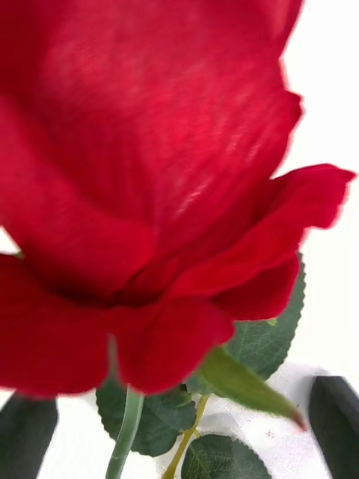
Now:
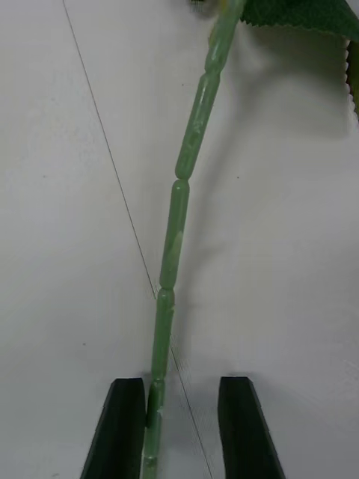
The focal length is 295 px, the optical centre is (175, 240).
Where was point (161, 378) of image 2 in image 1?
out of view
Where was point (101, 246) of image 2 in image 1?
out of view
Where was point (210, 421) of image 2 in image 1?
out of view
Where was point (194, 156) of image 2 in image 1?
out of view
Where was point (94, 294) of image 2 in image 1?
out of view
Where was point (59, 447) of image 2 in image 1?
out of view
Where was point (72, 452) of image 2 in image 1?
out of view
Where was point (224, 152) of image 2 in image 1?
out of view
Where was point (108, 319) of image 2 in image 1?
out of view
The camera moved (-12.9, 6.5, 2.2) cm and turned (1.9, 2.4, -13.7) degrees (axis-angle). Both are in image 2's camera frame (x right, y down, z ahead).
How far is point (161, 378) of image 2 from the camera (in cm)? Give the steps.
Same point in image 1: out of view, so can't triangulate
Depth by eye: about 10.6 cm
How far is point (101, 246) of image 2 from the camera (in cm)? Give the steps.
Same point in image 1: out of view, so can't triangulate
Depth by eye: about 10.5 cm
